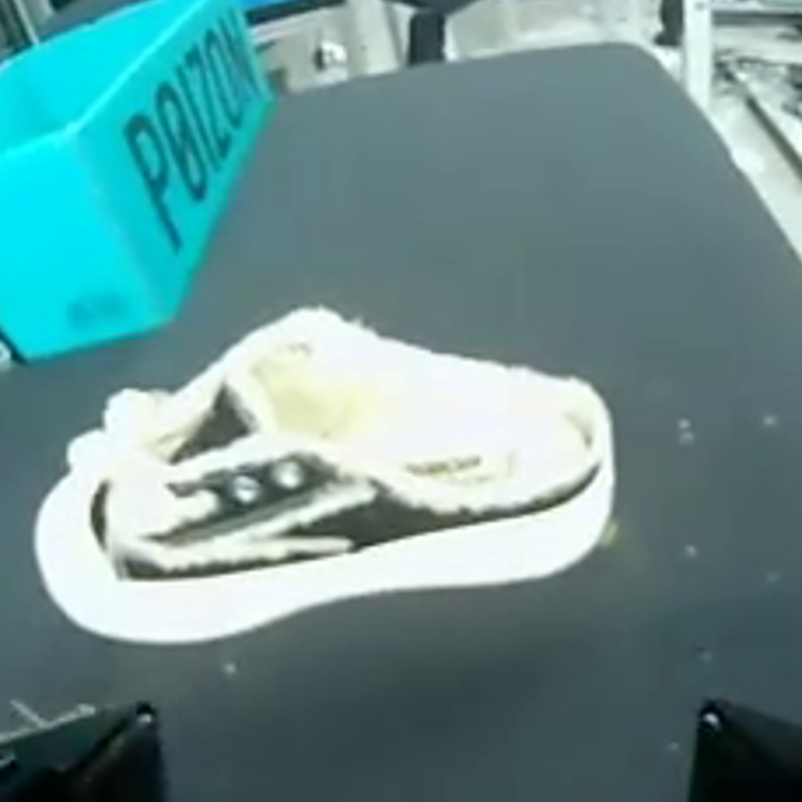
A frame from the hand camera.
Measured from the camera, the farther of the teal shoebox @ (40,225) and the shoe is the teal shoebox.
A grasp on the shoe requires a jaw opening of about 11.6 cm.
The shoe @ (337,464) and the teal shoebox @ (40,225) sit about 30.2 cm from each other.
